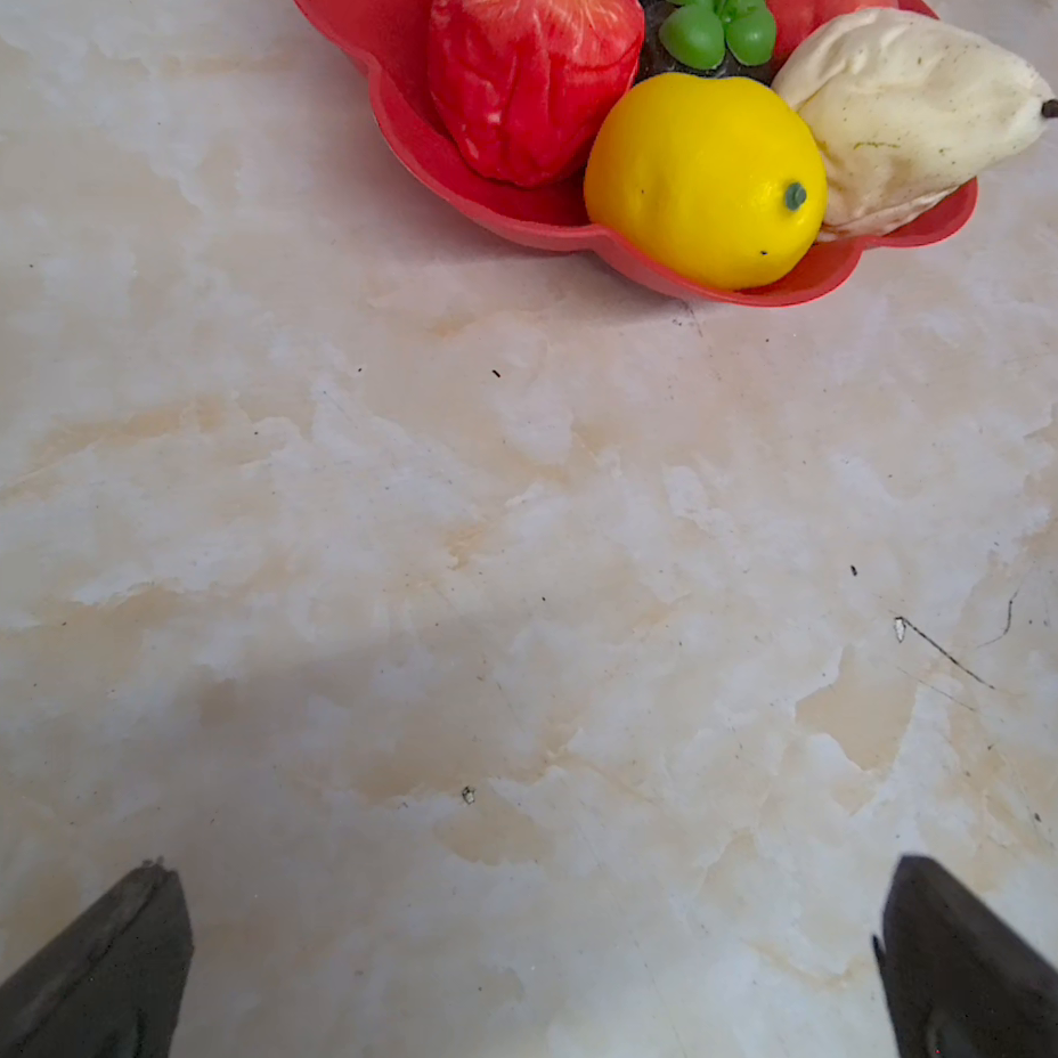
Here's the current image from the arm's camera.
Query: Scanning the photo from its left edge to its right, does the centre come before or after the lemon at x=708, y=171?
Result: Before
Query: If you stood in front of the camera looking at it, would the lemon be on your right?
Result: No
